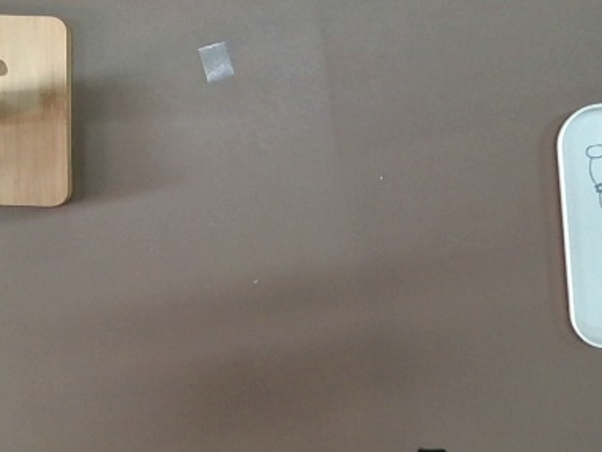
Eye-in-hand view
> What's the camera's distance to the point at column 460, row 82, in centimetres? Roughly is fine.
It's roughly 54 cm from the lens.
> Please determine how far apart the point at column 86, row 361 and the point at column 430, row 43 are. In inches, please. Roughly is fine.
Straight line: 16 in.
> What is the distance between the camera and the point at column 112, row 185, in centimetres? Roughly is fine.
53 cm.
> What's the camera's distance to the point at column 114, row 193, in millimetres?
Close to 531 mm.
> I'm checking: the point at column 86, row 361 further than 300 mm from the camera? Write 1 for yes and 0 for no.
1
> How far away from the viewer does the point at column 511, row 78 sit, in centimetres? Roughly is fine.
I'd estimate 54 cm.
